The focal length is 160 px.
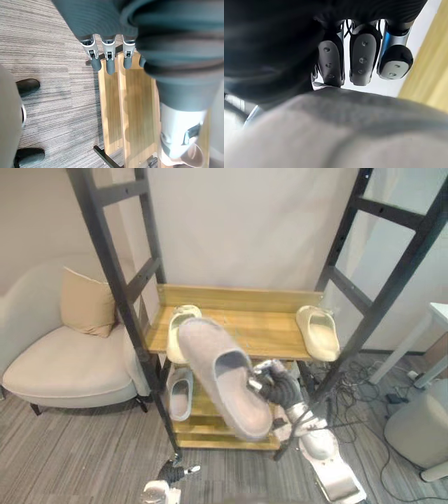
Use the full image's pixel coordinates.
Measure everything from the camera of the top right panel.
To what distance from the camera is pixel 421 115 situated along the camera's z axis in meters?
0.101

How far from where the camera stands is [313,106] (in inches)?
3.68

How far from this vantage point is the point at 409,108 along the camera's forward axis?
0.106 metres

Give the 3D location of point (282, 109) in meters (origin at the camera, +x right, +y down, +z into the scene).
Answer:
(-0.029, 0.014, 0.090)

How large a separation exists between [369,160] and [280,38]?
0.215 feet

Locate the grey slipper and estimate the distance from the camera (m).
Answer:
(343, 155), 0.074 m

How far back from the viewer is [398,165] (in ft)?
0.241

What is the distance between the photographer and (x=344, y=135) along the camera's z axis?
8.2cm

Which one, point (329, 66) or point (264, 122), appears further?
point (329, 66)

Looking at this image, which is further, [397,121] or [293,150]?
[397,121]

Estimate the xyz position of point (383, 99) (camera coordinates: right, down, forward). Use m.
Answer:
(0.034, 0.011, 0.111)

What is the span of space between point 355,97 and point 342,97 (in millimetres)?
10

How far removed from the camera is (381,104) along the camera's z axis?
10.5 cm

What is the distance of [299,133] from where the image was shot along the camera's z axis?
0.262ft

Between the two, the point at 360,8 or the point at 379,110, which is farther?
the point at 379,110

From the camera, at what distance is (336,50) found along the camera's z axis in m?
0.098

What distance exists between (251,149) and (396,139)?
70 mm
